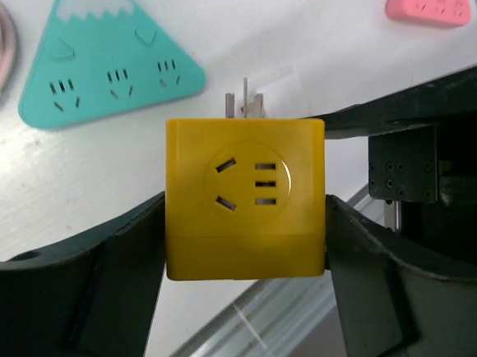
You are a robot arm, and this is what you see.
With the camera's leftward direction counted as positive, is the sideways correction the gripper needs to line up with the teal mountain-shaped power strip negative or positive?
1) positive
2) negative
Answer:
1
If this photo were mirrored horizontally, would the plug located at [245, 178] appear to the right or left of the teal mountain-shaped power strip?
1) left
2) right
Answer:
1
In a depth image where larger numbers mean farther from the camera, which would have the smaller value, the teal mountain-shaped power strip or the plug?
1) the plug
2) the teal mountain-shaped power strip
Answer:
1
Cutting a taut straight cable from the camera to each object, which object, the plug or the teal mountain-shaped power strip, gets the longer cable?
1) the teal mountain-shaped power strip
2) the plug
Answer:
1
